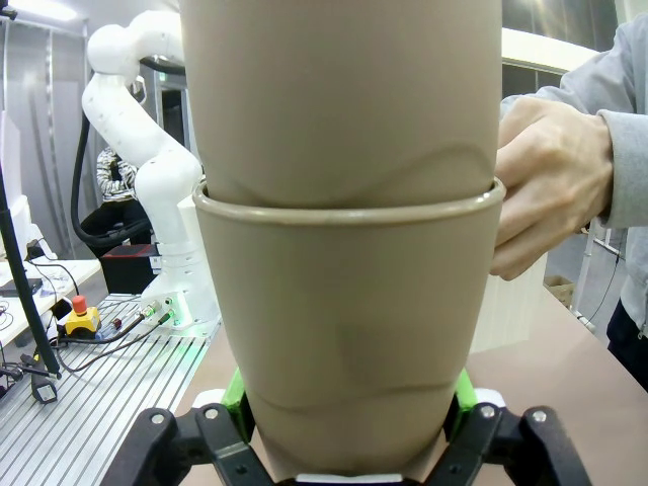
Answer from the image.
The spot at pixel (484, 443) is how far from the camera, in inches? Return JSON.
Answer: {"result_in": 3.2}
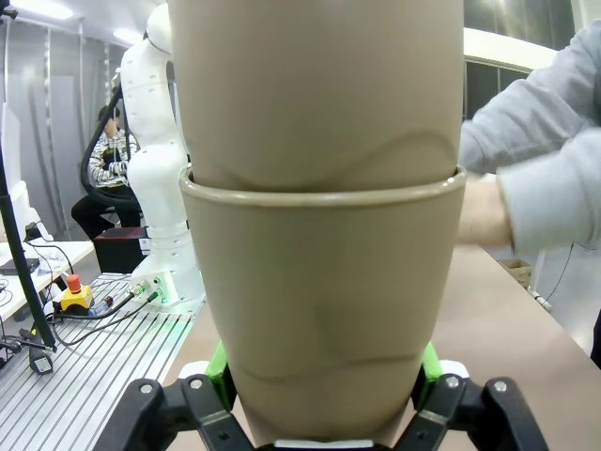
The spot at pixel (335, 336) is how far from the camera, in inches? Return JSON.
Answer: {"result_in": 3.1}
